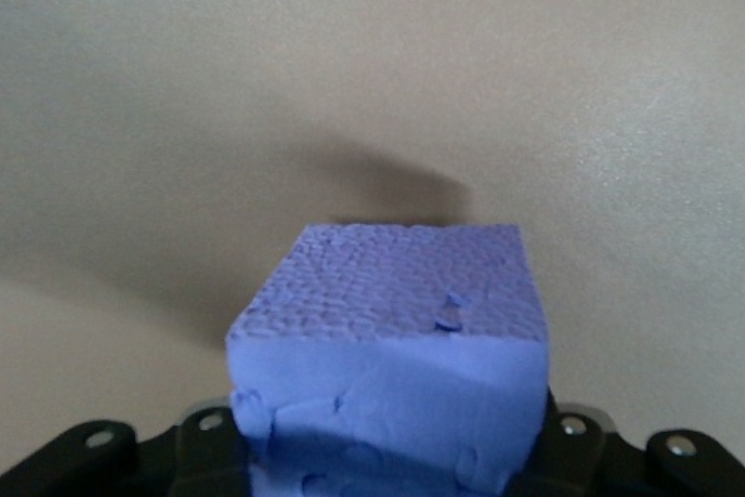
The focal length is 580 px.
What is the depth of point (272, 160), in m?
0.174
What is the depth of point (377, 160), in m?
0.177
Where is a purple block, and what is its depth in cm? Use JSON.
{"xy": [386, 356], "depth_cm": 10.7}
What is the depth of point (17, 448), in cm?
18.8
